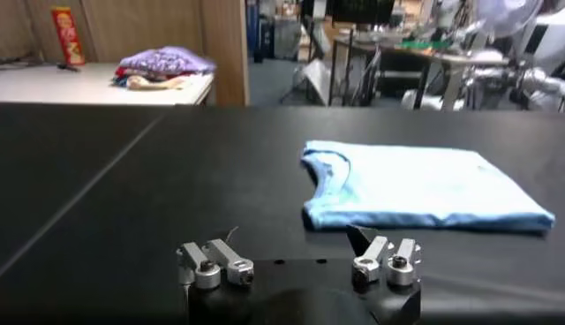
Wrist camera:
[request] Range to the surface at (410, 170)?
A. 1.25 meters B. 0.72 meters C. 2.16 meters D. 0.42 meters
[reply] D.
[request] I'd like the distance from the camera to the surface at (433, 230).
A. 1.12 meters B. 0.34 meters C. 0.62 meters
[reply] B.
[request] Between the surface at (180, 68) and the surface at (452, 44), which is at greater depth?
A. the surface at (180, 68) B. the surface at (452, 44)
[reply] B.
[request] What's the z-distance of the surface at (280, 34) from the camera?
A. 5.66 meters B. 3.33 meters C. 9.61 meters
[reply] A.
[request] Tell me how far into the scene the surface at (541, 246) sits, measured from the camera.
A. 0.51 meters B. 0.32 meters C. 0.13 meters D. 0.20 meters
[reply] B.
[request] Find the distance between the surface at (165, 293) and the camera.
A. 0.15 meters B. 0.26 meters
[reply] B.
[request] Any idea how far the surface at (280, 34) is from the surface at (541, 246)?
A. 5.98 meters B. 22.14 meters C. 11.51 meters
[reply] A.
